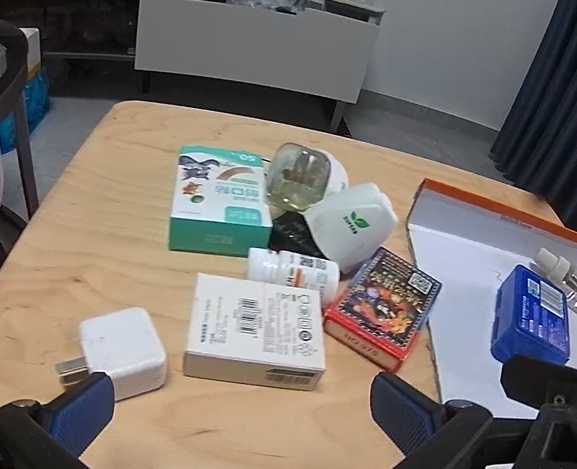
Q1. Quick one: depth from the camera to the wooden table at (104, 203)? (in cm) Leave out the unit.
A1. 32.8

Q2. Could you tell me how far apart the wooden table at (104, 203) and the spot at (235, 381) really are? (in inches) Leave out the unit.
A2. 7.2

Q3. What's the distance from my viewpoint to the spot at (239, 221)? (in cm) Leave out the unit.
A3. 29.6

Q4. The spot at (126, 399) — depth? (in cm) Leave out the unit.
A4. 21.0

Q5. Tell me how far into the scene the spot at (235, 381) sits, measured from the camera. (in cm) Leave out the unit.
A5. 23.5

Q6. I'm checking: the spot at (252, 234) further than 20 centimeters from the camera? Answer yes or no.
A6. yes

